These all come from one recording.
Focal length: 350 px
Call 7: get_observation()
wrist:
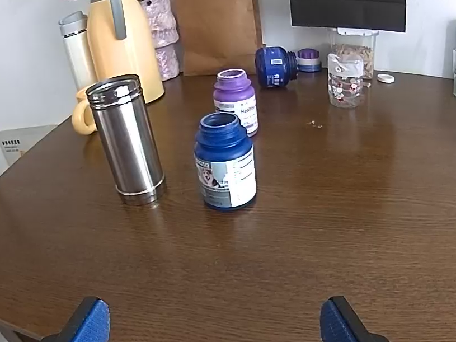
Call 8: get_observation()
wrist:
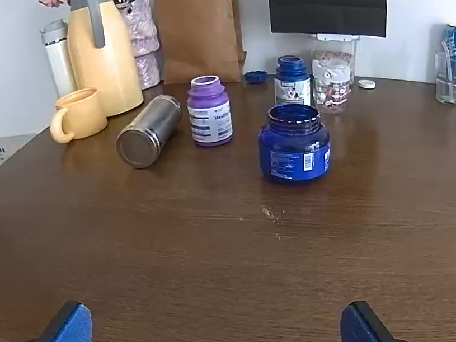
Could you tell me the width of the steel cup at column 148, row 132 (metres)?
0.059
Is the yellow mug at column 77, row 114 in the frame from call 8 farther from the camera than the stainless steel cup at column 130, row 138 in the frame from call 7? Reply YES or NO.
YES
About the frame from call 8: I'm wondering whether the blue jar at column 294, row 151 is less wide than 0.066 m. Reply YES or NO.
NO
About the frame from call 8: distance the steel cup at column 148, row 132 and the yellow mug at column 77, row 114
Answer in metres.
0.223
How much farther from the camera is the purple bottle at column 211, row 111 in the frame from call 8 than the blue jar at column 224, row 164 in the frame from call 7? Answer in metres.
0.137
